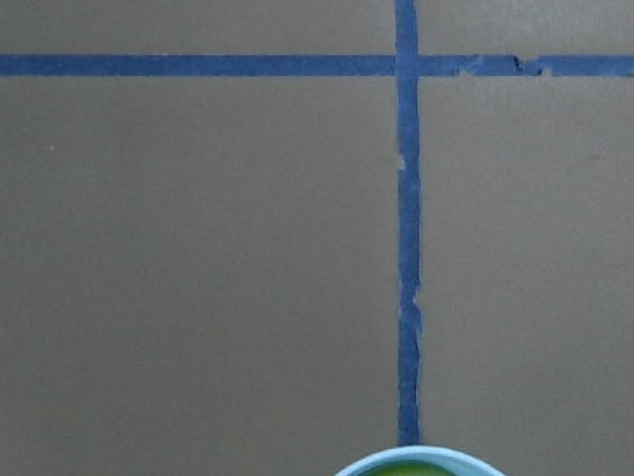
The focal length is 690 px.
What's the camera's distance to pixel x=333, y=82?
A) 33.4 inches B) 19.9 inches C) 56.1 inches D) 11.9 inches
D
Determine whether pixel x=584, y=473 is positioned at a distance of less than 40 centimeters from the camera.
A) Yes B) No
A
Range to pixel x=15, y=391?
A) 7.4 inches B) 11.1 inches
B
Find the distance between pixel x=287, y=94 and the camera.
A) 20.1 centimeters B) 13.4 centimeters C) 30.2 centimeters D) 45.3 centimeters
C
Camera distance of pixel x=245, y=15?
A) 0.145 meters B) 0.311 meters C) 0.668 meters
B
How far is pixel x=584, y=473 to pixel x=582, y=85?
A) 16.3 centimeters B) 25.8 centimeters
A
